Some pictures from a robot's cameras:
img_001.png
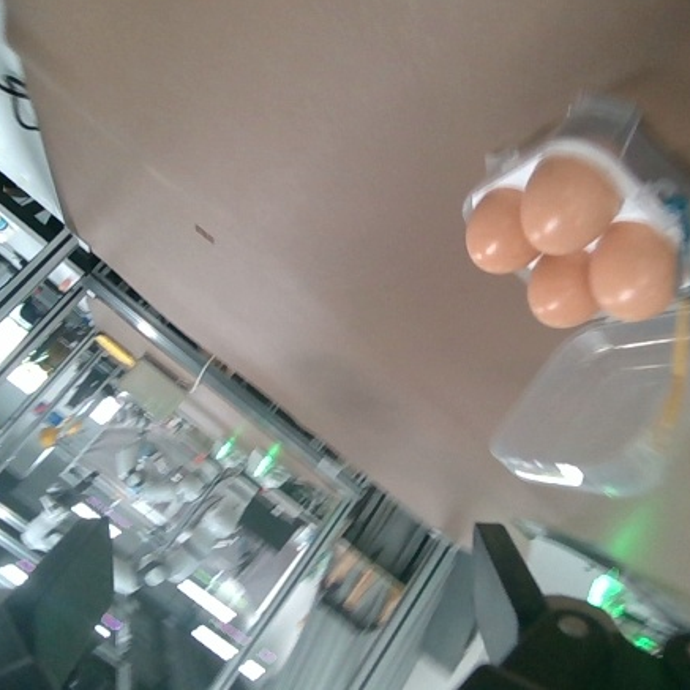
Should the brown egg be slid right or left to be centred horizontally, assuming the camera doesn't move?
left
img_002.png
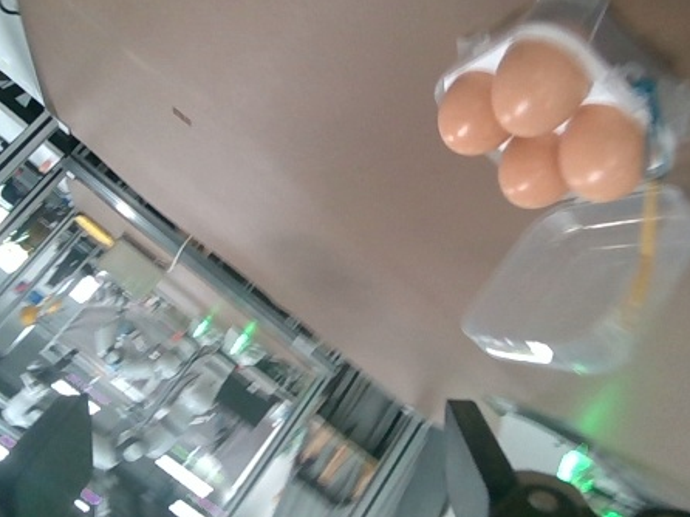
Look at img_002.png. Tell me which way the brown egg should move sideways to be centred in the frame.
left
